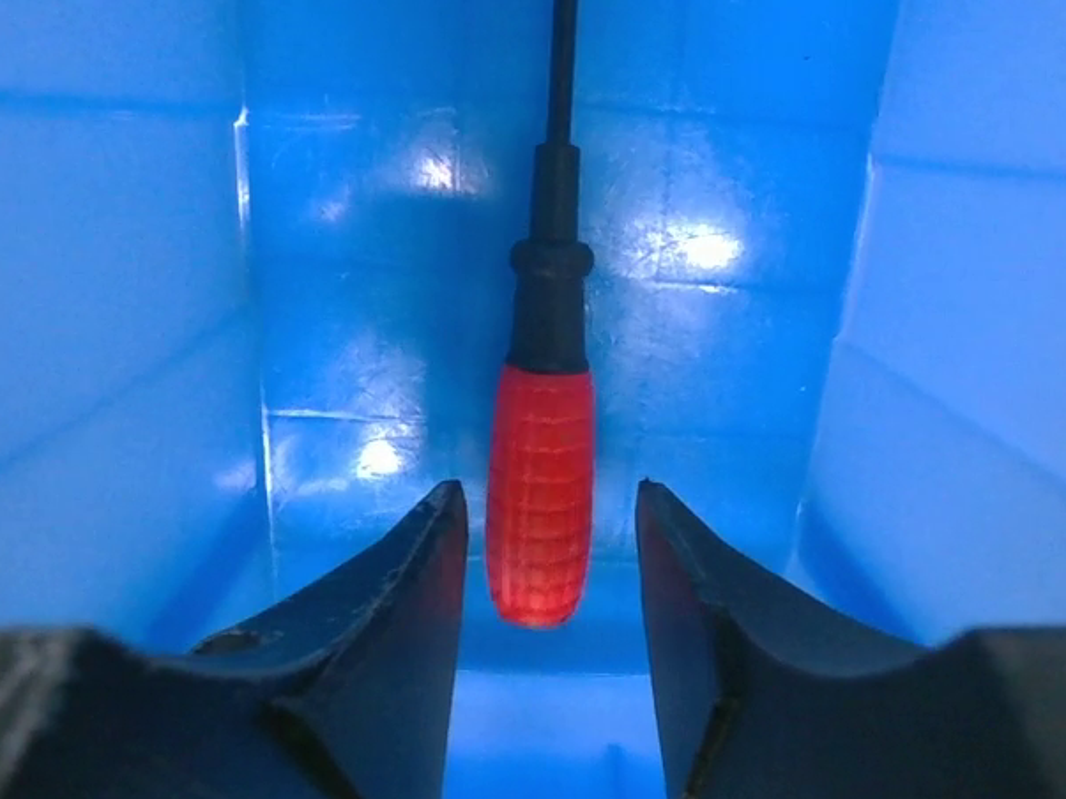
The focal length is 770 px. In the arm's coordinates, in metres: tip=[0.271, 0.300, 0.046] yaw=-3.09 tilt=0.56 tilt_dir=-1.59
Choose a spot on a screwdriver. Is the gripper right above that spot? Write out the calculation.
Screwdriver: pixel (540, 509)
Where the gripper would land: (553, 486)
Gap right in the image: about -0.002 m
Gap up in the image: about -0.005 m
Image right, in the arm's axes = (cos(yaw), sin(yaw)) = (cos(-3.09), sin(-3.09)) = (-0.999, -0.052)
Image up, in the arm's axes = (-sin(yaw), cos(yaw)) = (0.052, -0.999)
Move = gap right * image right + gap up * image up = -0.002 * (-0.999, -0.052) + (-0.005) * (0.052, -0.999) = (0.002, 0.005) m
New position = tip + move = (0.271, 0.300) + (0.002, 0.005) = (0.273, 0.305) m
Length of the move = sqrt(0.002^2 + 0.005^2) = 0.005 m
Lined up (within 0.02 m)? 0.005 < 0.02, so yes
